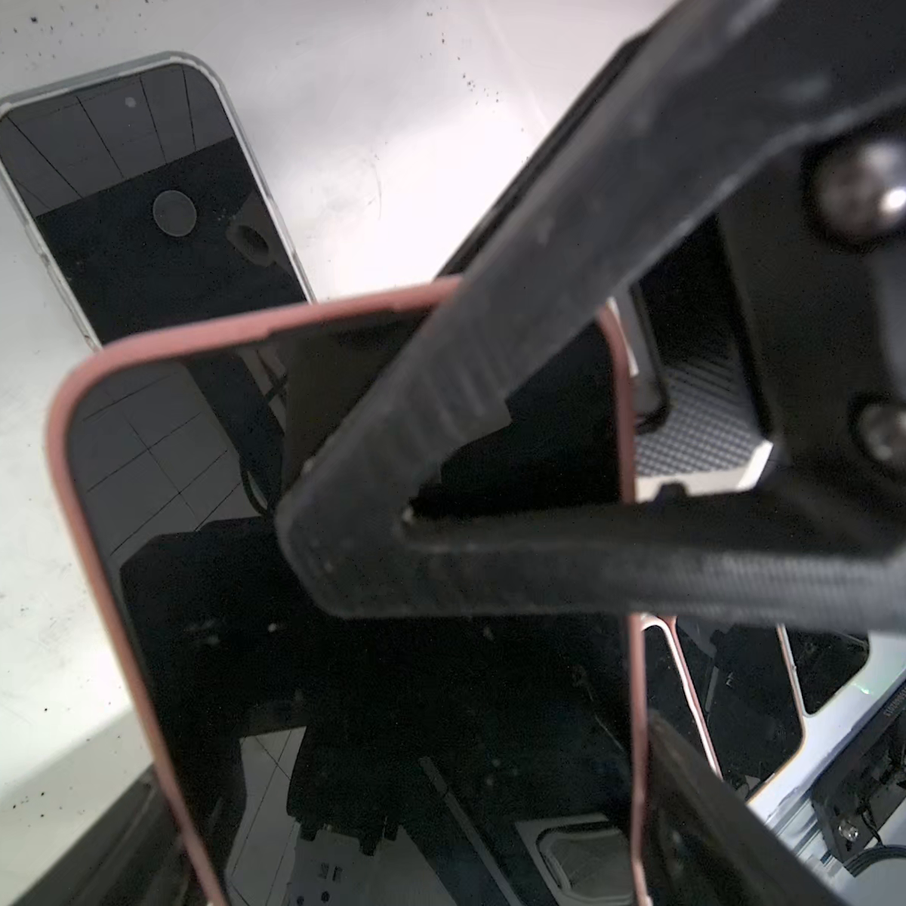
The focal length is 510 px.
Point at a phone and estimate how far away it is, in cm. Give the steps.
Pixel: (118, 152)
Edge pixels: (40, 249), (252, 158)
Size in the image = √((252 - 40)² + (249 - 158)²) = 231 px
Real size ≈ 7.6 cm
Depth = focal length · real size / size in the image = 510 · 7.6 / 231 = 16.8 cm
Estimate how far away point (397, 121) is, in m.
0.20
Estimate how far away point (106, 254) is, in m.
0.17
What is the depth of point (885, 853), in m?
0.39
